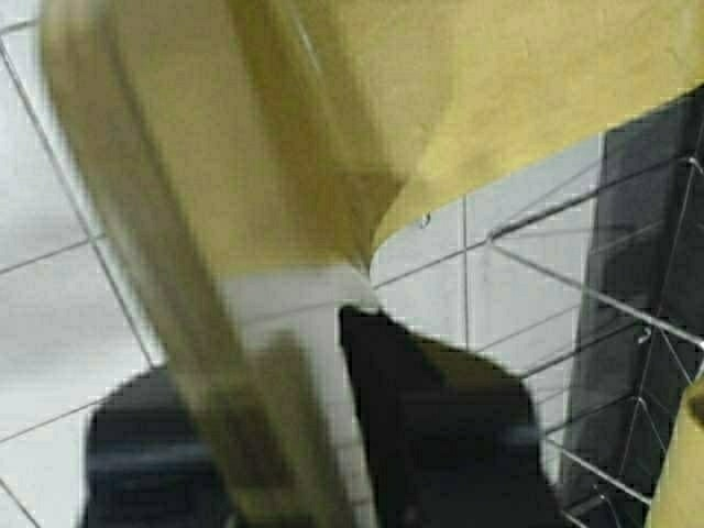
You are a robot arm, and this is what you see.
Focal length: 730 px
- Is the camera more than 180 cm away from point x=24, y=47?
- no
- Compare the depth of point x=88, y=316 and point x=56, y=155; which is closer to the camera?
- point x=56, y=155
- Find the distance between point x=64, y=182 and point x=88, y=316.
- roughly 20.1 cm
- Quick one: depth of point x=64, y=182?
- roughly 86.5 cm
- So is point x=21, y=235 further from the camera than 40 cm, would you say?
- yes
